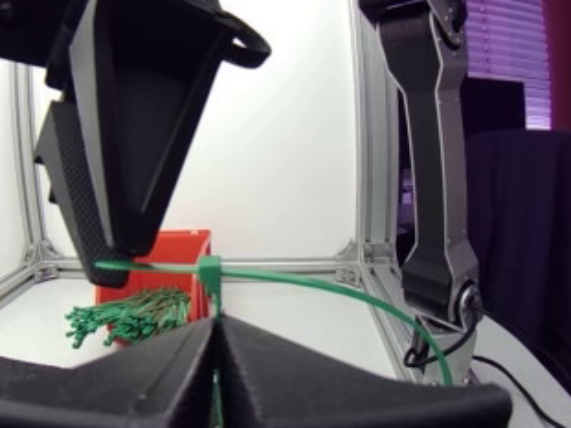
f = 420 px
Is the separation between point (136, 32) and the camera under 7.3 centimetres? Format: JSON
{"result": false}
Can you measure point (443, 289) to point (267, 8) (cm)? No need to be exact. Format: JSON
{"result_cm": 62}
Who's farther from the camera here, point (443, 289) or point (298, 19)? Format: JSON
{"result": "point (298, 19)"}
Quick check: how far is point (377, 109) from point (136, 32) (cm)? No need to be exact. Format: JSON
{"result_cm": 69}
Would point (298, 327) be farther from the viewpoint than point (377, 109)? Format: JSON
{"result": false}
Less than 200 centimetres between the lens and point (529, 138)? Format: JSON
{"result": true}
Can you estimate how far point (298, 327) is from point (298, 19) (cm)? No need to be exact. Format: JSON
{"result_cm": 57}
